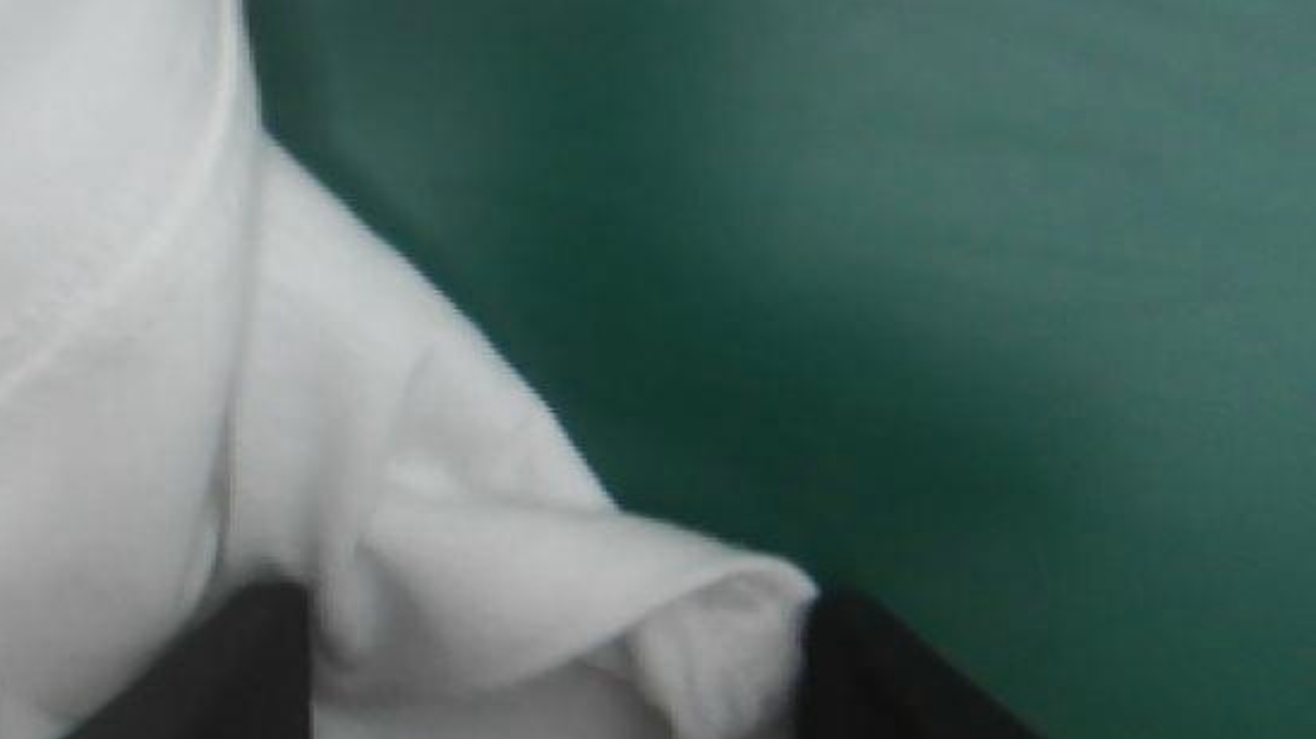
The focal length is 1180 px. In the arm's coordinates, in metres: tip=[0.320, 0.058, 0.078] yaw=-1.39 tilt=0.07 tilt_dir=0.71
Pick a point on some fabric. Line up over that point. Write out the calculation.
Fabric: pixel (109, 380)
Spot straight below the gripper: (559, 673)
Error right in the image ~ -0.041 m
Error up in the image ~ 0.034 m
Image right, in the arm's axes = (cos(yaw), sin(yaw)) = (cos(-1.39), sin(-1.39)) = (0.180, -0.984)
Image up, in the arm's axes = (-sin(yaw), cos(yaw)) = (0.984, 0.180)
Move = error right * image right + error up * image up = -0.041 * (0.180, -0.984) + 0.034 * (0.984, 0.180) = (0.026, 0.046) m
Target = tip + move = (0.320, 0.058) + (0.026, 0.046) = (0.346, 0.104) m
Length of the move = sqrt(0.026**2 + 0.046**2) = 0.053 m
Lined up to begin with (within 0.02 m)? 0.053 >= 0.02, so no
